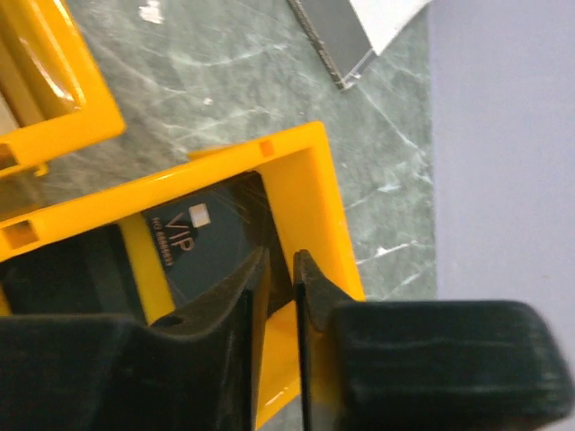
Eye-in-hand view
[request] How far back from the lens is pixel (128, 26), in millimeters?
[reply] 183
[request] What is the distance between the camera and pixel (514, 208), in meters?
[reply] 0.318
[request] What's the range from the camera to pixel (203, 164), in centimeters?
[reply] 13.0
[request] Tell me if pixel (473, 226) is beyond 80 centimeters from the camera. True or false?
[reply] false
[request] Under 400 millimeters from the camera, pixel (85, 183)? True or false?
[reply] true
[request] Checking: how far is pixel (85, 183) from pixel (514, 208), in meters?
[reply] 0.336
